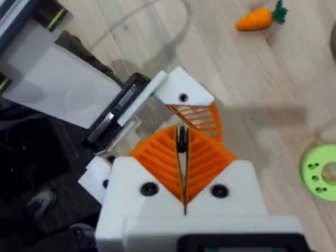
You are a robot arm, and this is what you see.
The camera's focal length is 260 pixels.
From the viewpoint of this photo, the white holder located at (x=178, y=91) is 26.5 cm away.
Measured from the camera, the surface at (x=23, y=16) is 16.1 cm away.
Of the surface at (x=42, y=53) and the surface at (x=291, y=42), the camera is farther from the surface at (x=291, y=42).
